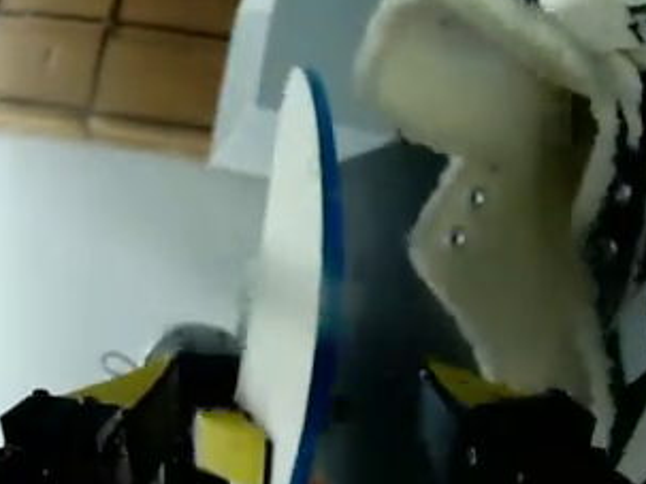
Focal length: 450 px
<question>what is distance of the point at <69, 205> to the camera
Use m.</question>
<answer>1.38 m</answer>
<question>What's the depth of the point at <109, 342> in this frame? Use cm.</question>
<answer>141 cm</answer>
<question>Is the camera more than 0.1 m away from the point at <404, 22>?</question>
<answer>yes</answer>
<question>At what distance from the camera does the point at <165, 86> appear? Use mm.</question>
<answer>1374 mm</answer>
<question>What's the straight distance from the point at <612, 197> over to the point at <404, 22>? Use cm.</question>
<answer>9 cm</answer>
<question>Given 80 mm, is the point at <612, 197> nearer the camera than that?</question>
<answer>no</answer>
